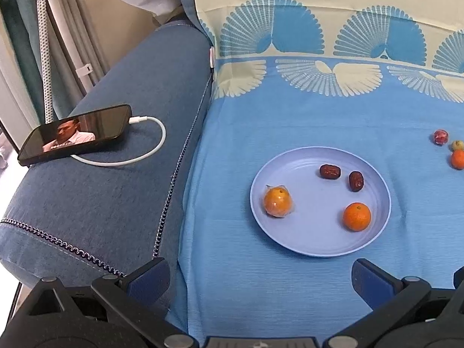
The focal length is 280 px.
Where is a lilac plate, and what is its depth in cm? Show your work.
Location: (313, 230)
Endpoints: (250, 201), (390, 201)
Span in the image = 390 - 250 = 140 px
Real span ≈ 20.2 cm
Depth = focal length * real span / span in the image = 280 * 20.2 / 140 = 40.4 cm
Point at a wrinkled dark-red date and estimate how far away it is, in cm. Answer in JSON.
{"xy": [328, 171], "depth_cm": 42.6}
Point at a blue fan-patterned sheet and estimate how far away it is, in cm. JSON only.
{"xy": [376, 100], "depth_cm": 57.8}
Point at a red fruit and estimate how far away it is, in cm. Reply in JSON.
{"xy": [440, 135], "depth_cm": 45.7}
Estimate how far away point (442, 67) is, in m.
0.64
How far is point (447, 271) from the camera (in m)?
0.31
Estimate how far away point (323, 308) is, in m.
0.30
